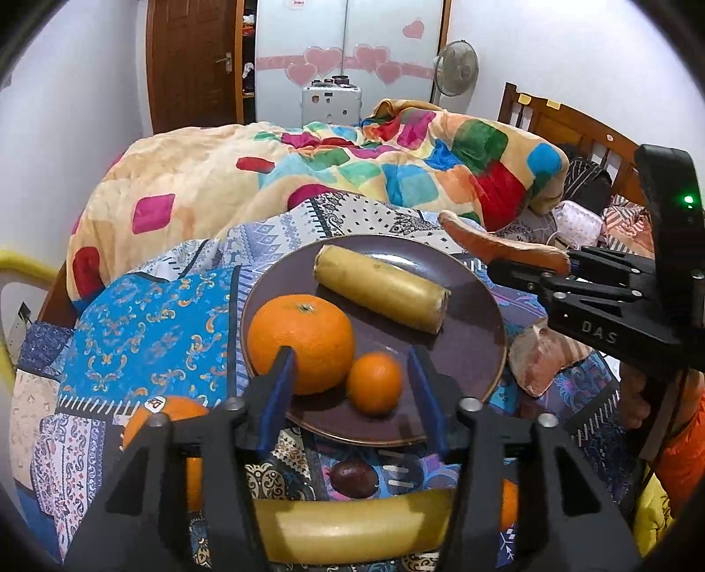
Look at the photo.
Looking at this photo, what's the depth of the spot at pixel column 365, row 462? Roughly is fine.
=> Around 0.13 meters.
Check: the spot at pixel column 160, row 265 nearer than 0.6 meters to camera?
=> yes
